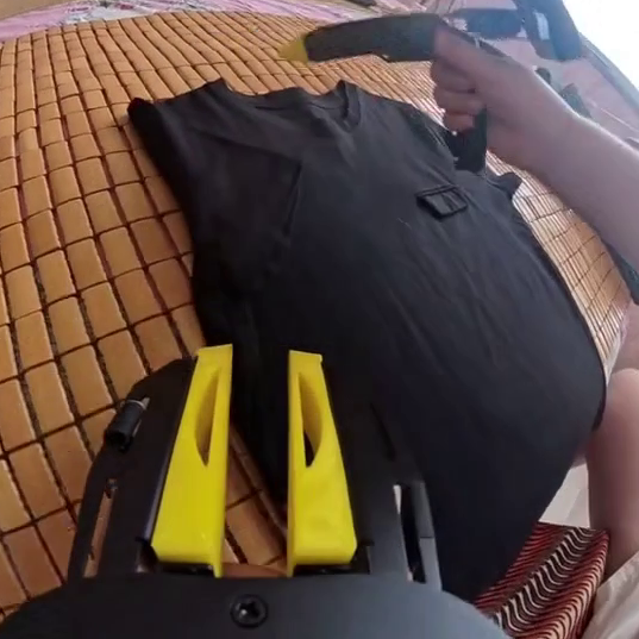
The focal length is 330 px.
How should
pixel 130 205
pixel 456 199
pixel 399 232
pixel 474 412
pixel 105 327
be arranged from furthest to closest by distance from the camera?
pixel 456 199
pixel 399 232
pixel 474 412
pixel 130 205
pixel 105 327

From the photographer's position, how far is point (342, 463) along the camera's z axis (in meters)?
0.08

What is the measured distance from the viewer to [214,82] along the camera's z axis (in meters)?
0.33

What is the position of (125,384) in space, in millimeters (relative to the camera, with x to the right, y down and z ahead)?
(-118, 39, 178)

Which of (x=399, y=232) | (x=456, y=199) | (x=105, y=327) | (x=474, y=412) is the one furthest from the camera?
(x=456, y=199)

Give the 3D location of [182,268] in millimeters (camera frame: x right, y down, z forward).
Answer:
(-99, -39, 230)

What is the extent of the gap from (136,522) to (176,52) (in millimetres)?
556

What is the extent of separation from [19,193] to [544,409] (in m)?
0.56

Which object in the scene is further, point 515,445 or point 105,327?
point 515,445

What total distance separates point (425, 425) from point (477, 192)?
36.7 centimetres

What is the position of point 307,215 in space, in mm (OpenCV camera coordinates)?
(-9, -93, 296)

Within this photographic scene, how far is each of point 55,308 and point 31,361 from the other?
4.0 centimetres

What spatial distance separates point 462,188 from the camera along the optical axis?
1.440 feet

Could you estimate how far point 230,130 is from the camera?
1.013 ft

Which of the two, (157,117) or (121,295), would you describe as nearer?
(121,295)

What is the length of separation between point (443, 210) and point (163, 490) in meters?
0.41

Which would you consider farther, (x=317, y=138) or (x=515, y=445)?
(x=317, y=138)

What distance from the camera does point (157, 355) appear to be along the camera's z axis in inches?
7.66

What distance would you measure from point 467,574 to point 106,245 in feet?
1.30

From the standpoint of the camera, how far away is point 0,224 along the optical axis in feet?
0.59

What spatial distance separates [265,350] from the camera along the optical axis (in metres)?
0.23

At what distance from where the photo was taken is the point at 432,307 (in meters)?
0.31

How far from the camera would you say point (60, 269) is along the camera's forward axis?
191 mm
